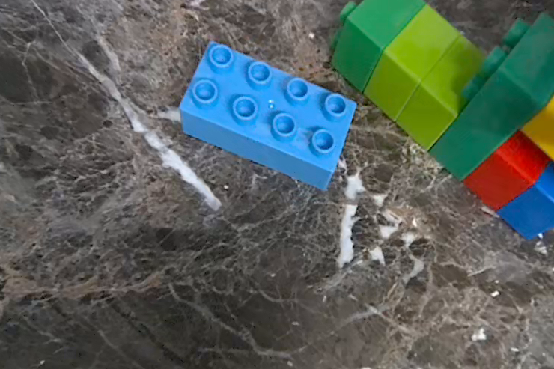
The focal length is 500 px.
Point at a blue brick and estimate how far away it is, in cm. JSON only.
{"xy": [252, 108], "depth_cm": 19.4}
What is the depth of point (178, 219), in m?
0.198
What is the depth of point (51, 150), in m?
0.196
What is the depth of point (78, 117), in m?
0.202
